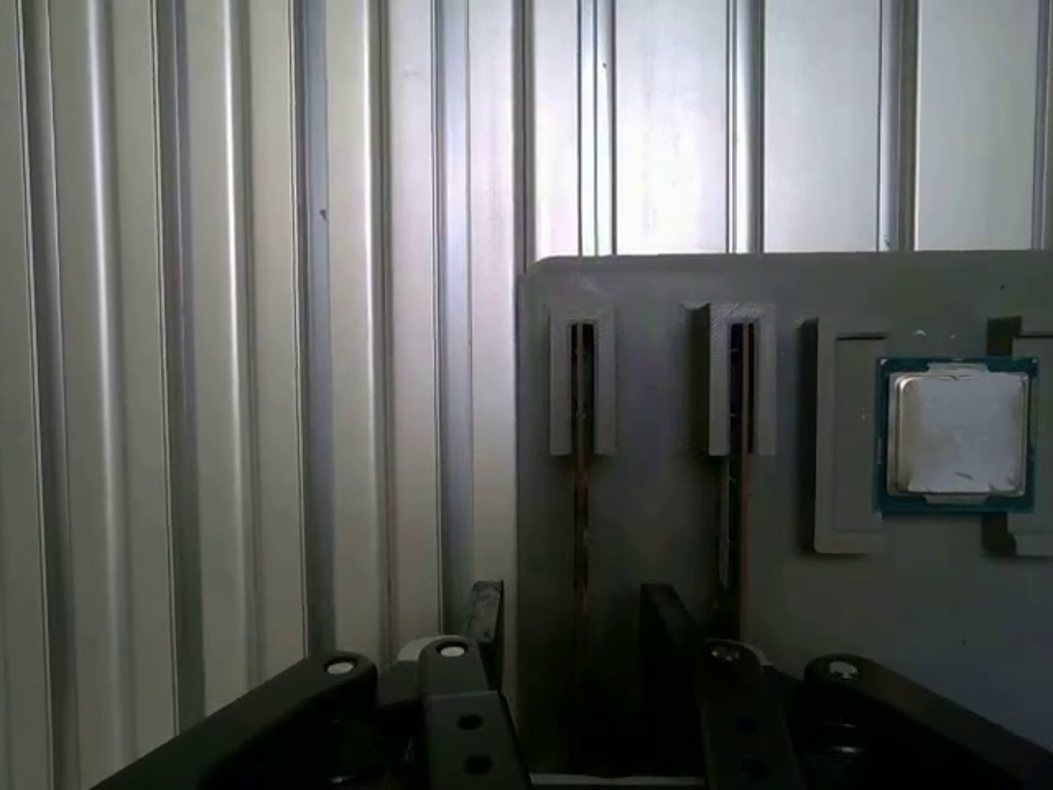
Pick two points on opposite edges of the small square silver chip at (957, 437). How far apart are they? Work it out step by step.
True size ≈ 3.2 cm
Opposite edges: (956, 497), (959, 364)
Size in the image = √((959 − 956)² + (497 − 364)²) = 133 px
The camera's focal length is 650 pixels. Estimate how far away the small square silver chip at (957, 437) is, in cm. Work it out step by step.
Distance from the camera = focal length × true size ÷ size in the image = 650 × 3.2 ÷ 133 = 15.6 cm
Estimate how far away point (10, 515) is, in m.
0.187
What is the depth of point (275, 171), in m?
0.178
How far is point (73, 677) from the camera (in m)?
0.188
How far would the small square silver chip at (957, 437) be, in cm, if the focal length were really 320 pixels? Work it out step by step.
Distance from the camera = focal length × true size ÷ size in the image = 320 × 3.2 ÷ 133 = 7.7 cm
